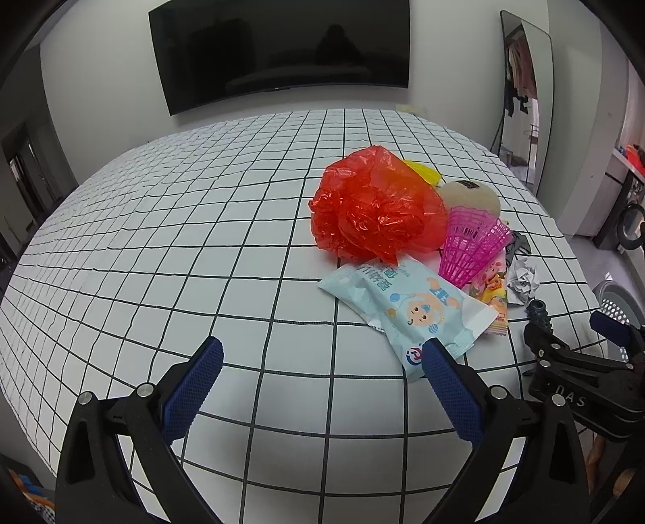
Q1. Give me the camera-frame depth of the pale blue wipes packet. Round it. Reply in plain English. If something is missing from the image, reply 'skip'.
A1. Roughly 14 centimeters.

